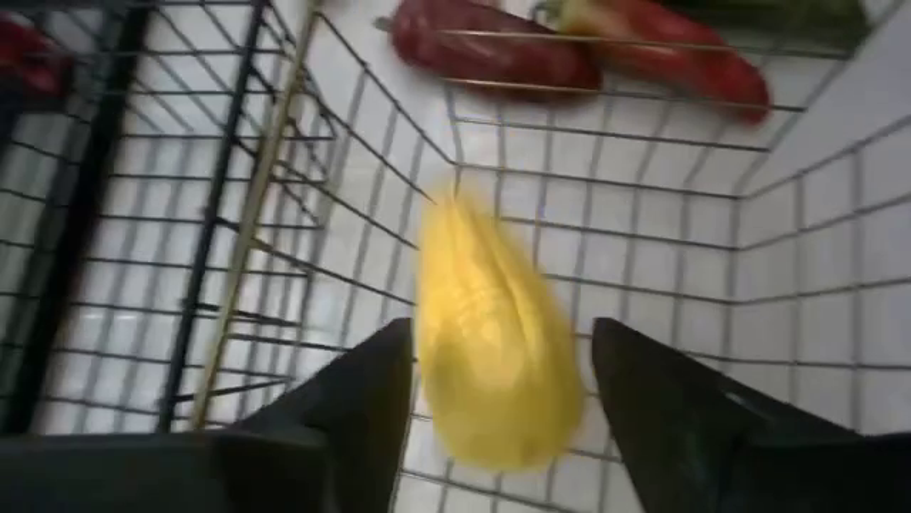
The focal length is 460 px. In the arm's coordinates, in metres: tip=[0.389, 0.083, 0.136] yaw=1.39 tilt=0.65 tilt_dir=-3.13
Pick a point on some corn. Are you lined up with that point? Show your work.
Corn: at (490, 342)
Going straight down, the gripper lands at: (509, 354)
Gap right in the image ≈ -0.006 m
Gap up in the image ≈ 0.003 m
Image right, in the arm's axes = (cos(yaw), sin(yaw)) = (cos(1.39), sin(1.39)) = (0.180, 0.984)
Image up, in the arm's axes = (-sin(yaw), cos(yaw)) = (-0.984, 0.180)
Move = gap right × image right + gap up × image up = -0.006 × (0.180, 0.984) + 0.003 × (-0.984, 0.180) = (-0.004, -0.005) m
Goal = tip + move = (0.389, 0.083) + (-0.004, -0.005) = (0.385, 0.078) m
Distance to move = √((-0.004)² + (-0.005)²) = 0.006 m
Lined up (within 0.02 m)? 0.006 < 0.02, so yes
